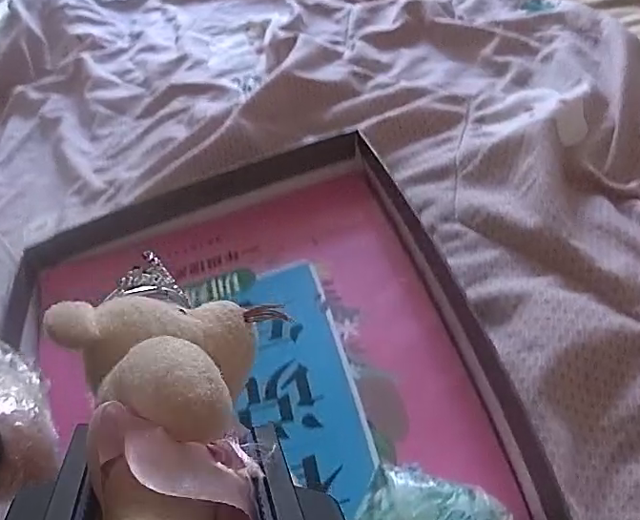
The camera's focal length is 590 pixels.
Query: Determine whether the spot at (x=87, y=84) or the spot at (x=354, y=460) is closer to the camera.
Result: the spot at (x=354, y=460)
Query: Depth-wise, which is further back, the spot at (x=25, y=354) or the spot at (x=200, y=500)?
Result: the spot at (x=25, y=354)
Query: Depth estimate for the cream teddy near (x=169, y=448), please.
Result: 9 centimeters
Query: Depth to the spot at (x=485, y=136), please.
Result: 35 centimeters
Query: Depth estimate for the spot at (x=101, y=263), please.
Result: 35 centimeters
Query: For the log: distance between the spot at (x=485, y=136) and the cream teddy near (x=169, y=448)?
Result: 31 centimeters
